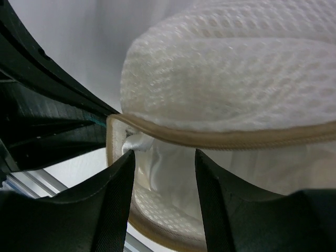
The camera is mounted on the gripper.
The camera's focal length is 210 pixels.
I want to know how far the white bra at (168, 168) is from the camera. I need it in cm. -> roughly 15.3 cm
Quick one: lateral offset from the jaws to the white bra at (168, 168)? I need it in cm. -> right: 0.3 cm
